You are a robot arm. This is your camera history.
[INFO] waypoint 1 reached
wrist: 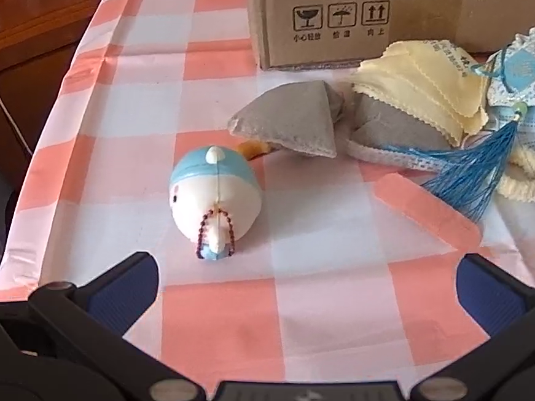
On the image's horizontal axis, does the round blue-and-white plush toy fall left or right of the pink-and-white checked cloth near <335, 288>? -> left
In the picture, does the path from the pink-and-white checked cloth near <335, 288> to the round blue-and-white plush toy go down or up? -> up
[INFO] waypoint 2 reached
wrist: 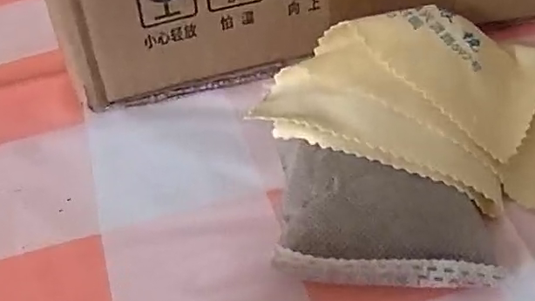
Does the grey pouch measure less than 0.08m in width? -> yes
